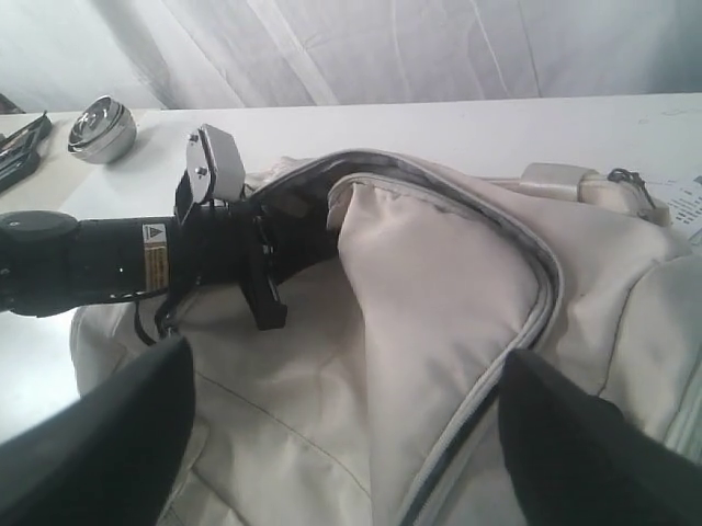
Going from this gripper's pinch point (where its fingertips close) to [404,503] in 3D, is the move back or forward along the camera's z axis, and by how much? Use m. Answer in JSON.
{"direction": "forward", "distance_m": 0.124}

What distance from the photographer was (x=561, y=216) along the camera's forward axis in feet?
1.023

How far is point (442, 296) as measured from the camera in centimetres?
31.3

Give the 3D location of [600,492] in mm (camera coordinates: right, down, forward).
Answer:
(36, 36, 78)

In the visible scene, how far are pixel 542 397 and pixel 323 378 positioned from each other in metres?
0.322

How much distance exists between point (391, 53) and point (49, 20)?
0.999m

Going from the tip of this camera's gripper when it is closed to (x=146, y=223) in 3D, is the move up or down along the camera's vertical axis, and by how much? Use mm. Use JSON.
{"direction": "up", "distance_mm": 43}

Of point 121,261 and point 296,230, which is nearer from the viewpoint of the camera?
point 121,261

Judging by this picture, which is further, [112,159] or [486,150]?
[112,159]

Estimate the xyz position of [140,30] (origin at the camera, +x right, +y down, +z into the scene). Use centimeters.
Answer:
(-43.8, -44.2, 114.7)

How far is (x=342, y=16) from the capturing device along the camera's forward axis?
797 millimetres

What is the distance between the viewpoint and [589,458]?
8.2cm

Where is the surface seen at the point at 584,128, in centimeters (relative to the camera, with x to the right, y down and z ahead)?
(25.1, -12.0, 58.2)

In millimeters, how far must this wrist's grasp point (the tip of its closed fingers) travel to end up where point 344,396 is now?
280

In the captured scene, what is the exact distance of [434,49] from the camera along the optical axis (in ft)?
2.466

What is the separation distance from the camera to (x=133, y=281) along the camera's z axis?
338 millimetres

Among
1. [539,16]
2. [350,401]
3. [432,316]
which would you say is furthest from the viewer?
[539,16]

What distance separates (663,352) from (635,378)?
1.7cm

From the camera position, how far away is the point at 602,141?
0.559 meters

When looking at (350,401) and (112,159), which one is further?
(112,159)

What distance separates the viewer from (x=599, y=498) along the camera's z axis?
78mm

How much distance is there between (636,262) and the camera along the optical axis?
0.275 m

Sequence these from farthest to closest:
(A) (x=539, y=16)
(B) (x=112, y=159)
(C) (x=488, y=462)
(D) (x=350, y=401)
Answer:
(B) (x=112, y=159), (A) (x=539, y=16), (D) (x=350, y=401), (C) (x=488, y=462)

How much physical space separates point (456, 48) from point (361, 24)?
150 millimetres

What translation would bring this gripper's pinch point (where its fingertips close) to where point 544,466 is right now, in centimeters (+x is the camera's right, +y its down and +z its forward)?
(3.5, 0.8, -2.3)

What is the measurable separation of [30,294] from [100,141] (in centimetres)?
81.1

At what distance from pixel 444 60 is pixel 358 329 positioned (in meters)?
0.479
